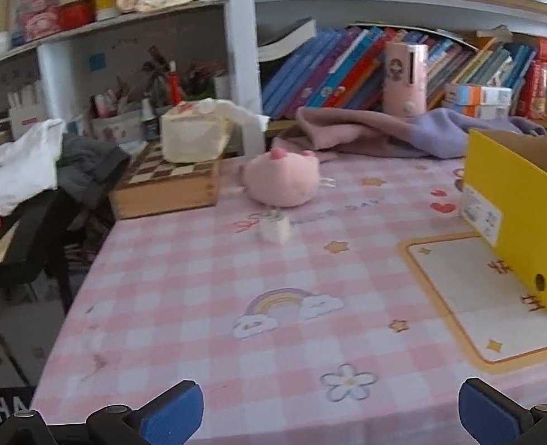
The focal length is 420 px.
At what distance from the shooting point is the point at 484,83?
821mm

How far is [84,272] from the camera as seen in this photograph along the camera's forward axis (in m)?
1.039

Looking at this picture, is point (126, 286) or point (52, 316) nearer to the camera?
point (126, 286)

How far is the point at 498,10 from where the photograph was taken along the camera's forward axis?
29.50 inches

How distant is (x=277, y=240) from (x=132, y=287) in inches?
6.79

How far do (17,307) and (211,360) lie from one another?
36.99 inches

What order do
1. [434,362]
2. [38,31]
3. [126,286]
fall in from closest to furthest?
[434,362] < [126,286] < [38,31]

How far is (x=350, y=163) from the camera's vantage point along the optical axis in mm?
701

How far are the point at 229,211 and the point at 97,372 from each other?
0.992 feet

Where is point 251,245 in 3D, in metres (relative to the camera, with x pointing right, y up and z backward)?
(-0.025, -0.027, -0.485)

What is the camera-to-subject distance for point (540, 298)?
34.0 centimetres

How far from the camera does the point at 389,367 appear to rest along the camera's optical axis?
29.6 cm

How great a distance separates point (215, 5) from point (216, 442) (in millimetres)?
780

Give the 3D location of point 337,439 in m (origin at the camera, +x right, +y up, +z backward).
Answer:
(0.042, -0.150, -0.261)

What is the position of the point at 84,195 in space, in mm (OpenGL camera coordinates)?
(-331, 56, -680)

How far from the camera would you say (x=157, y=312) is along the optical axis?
1.277ft

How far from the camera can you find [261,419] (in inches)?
10.51

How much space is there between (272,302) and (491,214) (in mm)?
263

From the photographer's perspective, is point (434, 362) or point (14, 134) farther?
point (14, 134)

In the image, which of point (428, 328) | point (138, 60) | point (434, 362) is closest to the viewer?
point (434, 362)

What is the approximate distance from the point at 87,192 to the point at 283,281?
0.448 metres

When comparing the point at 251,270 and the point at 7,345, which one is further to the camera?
the point at 7,345

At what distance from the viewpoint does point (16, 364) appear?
3.464 ft
